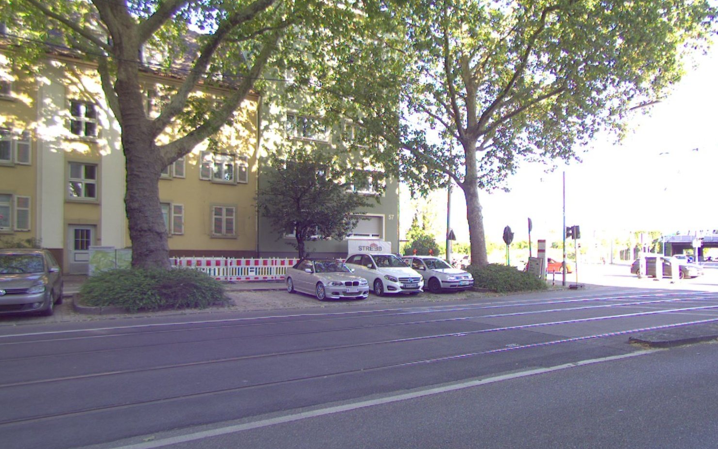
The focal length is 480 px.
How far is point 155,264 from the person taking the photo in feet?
46.9

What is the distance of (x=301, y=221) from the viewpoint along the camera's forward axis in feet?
81.6

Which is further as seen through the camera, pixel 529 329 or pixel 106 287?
pixel 106 287

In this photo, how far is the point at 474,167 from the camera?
2701cm

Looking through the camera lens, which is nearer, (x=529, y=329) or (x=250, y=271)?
(x=529, y=329)

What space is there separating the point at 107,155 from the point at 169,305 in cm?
1450

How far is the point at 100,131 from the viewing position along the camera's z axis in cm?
2430

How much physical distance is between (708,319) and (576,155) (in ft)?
60.3

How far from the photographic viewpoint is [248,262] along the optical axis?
70.6ft

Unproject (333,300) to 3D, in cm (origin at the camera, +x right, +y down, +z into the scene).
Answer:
(-81, 236, 1536)

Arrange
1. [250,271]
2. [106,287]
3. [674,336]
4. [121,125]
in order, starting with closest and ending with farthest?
[674,336]
[106,287]
[121,125]
[250,271]

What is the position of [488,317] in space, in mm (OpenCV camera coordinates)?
(2854, 1946, 10303)

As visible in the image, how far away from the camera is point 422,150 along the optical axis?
2048cm

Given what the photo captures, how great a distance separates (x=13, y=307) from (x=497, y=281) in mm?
16079

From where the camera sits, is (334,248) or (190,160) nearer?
(190,160)

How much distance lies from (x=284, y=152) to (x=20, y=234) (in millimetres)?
13189

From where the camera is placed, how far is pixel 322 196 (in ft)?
80.5

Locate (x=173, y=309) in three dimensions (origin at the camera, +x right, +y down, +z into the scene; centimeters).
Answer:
(-485, 216, 1263)

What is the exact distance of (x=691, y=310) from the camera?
11.5m

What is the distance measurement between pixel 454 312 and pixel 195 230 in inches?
753

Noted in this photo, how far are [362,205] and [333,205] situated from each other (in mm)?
2150

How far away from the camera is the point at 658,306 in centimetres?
1219

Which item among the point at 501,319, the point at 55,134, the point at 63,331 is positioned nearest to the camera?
the point at 63,331
